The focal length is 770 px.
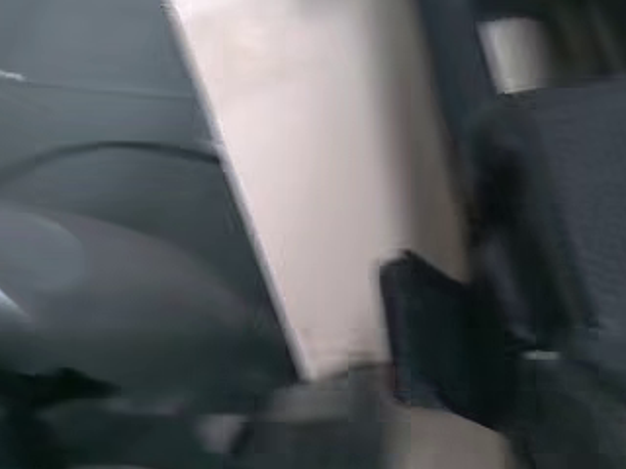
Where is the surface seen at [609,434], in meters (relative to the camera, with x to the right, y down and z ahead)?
(0.029, 0.019, 0.070)

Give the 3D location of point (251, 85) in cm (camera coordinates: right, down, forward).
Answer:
(-1.5, -3.7, 20.1)

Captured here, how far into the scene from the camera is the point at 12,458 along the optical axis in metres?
0.285

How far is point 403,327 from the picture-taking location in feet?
0.345

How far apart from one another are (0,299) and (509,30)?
0.876 feet

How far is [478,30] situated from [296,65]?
64 millimetres

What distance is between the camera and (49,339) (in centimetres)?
38.1

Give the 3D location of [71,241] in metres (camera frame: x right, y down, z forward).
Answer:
(-0.121, 0.005, 0.408)

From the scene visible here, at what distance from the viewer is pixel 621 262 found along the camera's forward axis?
10.1 centimetres

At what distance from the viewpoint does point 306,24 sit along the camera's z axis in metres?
0.208

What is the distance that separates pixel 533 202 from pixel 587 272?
0.014 m

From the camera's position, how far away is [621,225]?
10.5 cm

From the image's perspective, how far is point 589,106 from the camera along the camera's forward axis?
0.119m

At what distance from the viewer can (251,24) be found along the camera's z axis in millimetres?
212

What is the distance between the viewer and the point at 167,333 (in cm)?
44.1

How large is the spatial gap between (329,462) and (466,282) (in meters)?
0.057
